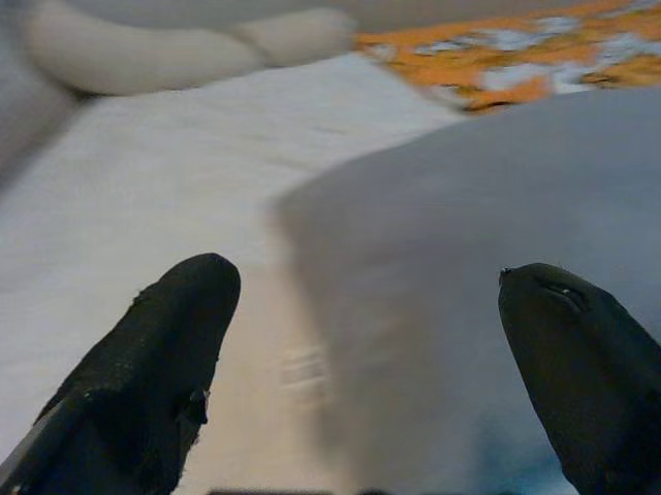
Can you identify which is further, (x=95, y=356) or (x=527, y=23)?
(x=527, y=23)

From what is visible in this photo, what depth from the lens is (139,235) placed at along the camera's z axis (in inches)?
19.27

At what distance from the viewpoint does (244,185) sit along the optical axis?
56.3 cm

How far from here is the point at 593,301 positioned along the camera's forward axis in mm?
74

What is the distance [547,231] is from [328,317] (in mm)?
114

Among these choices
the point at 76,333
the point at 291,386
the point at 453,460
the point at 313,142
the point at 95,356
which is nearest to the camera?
the point at 95,356

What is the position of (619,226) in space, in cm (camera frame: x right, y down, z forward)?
(12.5, -1.0, 18.4)

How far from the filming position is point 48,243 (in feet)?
1.630

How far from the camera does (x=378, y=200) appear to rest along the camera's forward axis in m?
0.235

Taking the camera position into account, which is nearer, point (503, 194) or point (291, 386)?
point (503, 194)

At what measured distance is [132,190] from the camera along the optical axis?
584 mm

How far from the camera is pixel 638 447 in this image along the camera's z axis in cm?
6.2

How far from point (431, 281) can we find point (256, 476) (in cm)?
17.1

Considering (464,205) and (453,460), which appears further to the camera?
(464,205)

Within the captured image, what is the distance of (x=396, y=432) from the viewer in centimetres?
16.7

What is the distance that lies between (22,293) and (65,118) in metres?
0.604

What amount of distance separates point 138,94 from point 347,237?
93.3 centimetres

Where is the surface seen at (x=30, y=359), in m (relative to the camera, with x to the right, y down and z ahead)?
(-0.254, 0.093, 0.351)

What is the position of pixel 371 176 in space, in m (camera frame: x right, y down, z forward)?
(0.023, -0.045, 0.263)

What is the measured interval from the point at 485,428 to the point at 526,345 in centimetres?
7.7

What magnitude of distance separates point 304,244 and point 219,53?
87.4 cm

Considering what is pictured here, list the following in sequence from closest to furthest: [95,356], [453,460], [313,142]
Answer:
[95,356], [453,460], [313,142]

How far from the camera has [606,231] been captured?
183 mm
